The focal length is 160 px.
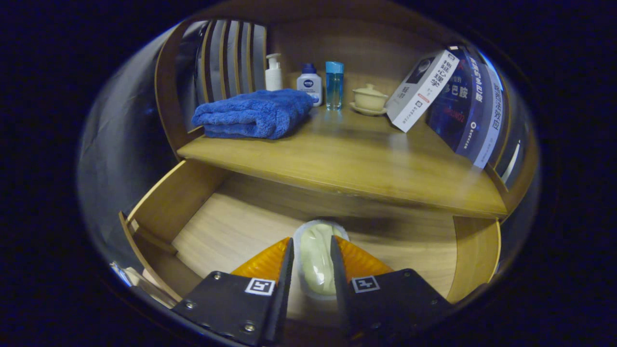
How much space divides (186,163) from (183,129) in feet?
0.219

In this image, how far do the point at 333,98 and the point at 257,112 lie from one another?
214 millimetres

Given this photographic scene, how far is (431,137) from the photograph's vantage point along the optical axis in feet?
0.772

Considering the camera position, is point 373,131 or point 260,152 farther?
point 373,131

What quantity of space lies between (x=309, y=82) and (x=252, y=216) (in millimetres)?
343

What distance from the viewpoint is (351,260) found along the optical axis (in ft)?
0.318

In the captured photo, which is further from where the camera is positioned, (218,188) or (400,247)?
(218,188)

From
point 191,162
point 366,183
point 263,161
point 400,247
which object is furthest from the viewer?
point 191,162

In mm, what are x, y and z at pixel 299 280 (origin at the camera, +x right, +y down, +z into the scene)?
(-17, 146, 160)

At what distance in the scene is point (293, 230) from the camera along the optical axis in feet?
0.727

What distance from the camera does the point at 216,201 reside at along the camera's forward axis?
265mm

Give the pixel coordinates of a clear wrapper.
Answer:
(315, 258)

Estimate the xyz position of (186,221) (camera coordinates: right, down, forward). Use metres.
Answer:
(-0.245, 0.093, 0.221)

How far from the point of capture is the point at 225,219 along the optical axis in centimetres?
23.5

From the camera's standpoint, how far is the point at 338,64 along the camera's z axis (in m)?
0.235

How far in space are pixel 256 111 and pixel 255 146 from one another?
0.052 meters

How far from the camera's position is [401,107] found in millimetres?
216

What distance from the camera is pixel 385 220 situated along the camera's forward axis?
22.6 centimetres

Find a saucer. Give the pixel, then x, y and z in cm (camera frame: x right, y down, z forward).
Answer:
(369, 113), at (11.7, -15.8, 28.3)
